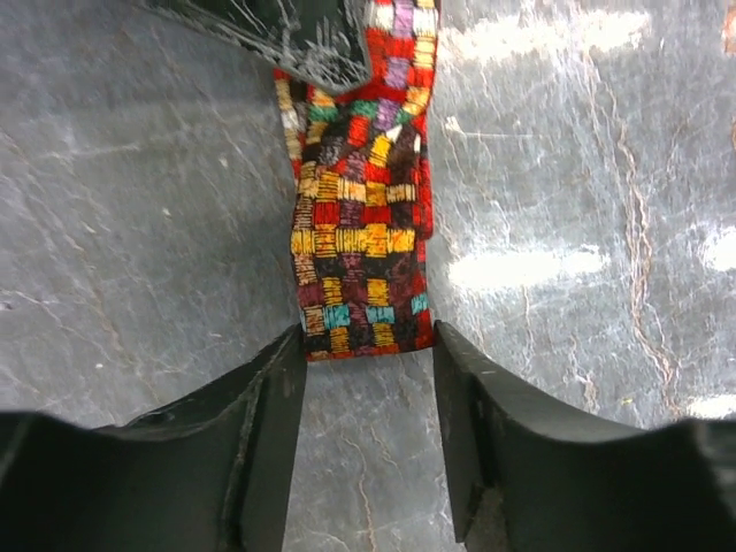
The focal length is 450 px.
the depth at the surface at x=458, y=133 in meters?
0.143 meters
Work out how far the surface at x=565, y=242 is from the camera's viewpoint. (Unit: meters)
0.152 meters
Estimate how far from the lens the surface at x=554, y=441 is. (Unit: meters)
0.052 meters
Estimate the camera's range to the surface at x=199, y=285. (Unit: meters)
0.155 meters
